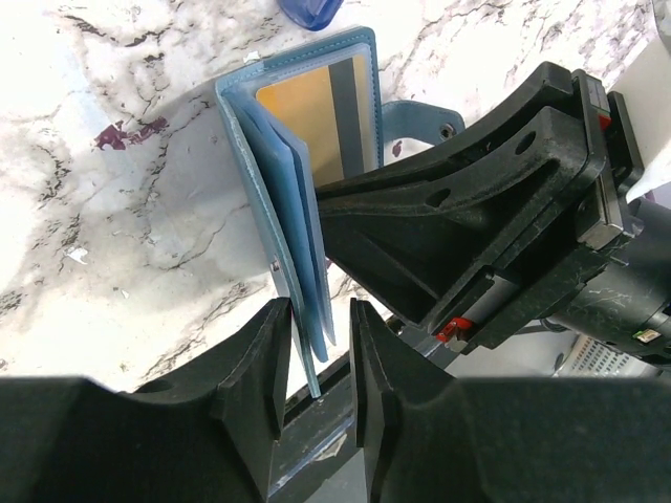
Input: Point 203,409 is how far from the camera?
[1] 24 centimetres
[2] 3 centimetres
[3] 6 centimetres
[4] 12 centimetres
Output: [3]
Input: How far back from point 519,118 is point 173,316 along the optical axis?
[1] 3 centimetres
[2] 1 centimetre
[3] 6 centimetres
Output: [3]
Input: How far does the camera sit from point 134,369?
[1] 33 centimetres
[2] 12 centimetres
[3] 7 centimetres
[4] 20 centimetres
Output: [4]
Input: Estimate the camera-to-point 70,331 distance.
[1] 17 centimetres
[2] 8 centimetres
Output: [1]
